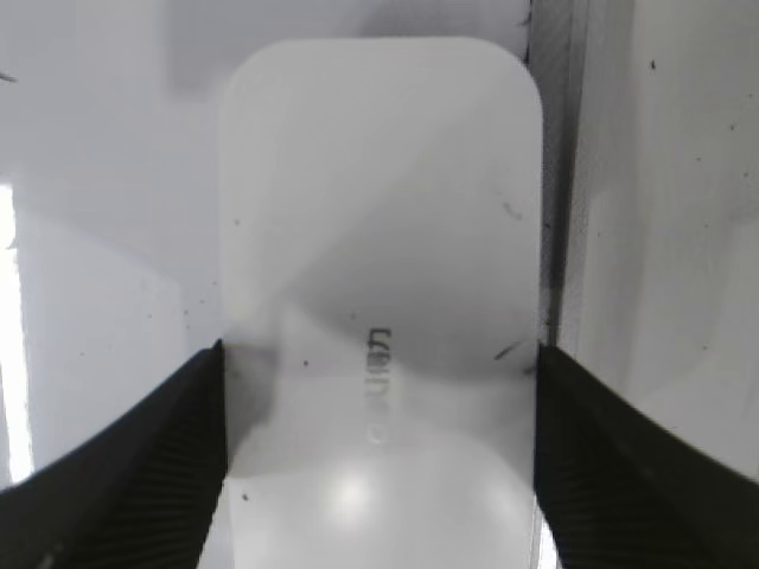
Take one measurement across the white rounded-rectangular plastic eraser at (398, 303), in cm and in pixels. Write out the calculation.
Real span: about 5.9 cm
Edges: (223, 303), (537, 303)
Apparent span = 537 - 223 = 314 px
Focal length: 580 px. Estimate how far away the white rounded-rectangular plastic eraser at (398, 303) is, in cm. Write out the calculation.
Depth = focal length * real span / apparent span = 580 * 5.9 / 314 = 10.9 cm
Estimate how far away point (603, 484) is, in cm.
8.7
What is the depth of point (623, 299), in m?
0.169
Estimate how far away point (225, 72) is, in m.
0.154
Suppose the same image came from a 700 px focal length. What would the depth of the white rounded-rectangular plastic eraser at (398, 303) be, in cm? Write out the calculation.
Depth = focal length * real span / apparent span = 700 * 5.9 / 314 = 13.2 cm
